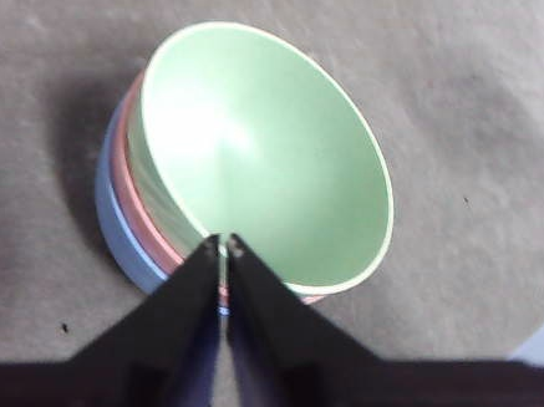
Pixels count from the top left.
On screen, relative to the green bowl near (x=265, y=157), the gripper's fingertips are lower.
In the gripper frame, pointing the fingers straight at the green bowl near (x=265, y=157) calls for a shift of 3 cm to the right and 7 cm down.
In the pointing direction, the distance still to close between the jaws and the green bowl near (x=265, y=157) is 22 cm.
